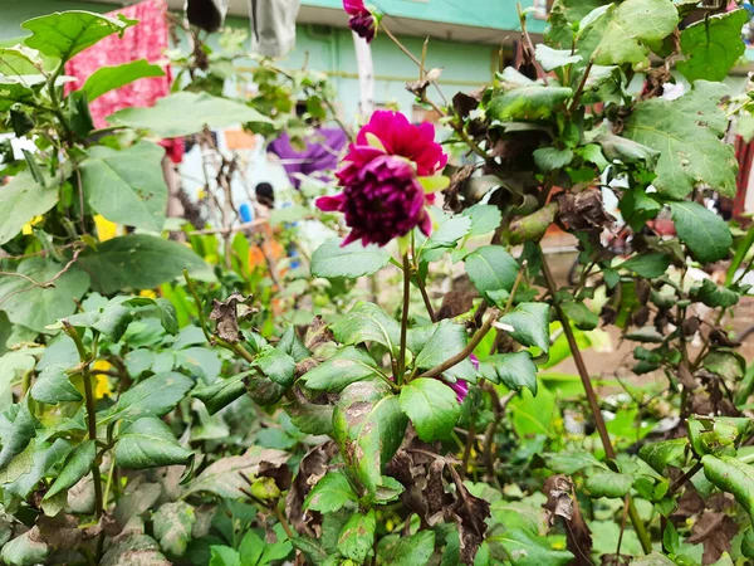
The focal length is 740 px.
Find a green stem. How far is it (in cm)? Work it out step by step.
Pixel: (592, 400)
Opposite edges: (539, 247), (647, 554)
Span in the image = sqrt((647 - 539)**2 + (554 - 247)**2) = 325 px
Actual span ~ 29.0 cm
Depth = focal length * actual span / span in the image = 740 * 29.0 / 325 = 66.0 cm
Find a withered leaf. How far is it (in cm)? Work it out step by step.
Pixel: (305, 486)
Opposite edges: (297, 530), (321, 444)
Span in the image = sqrt((321 - 297)**2 + (530 - 444)**2) = 89 px
Actual span ~ 6.7 cm
Depth = focal length * actual span / span in the image = 740 * 6.7 / 89 = 55.7 cm
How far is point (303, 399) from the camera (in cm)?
52.7
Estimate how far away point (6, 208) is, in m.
0.71
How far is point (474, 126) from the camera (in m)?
0.66
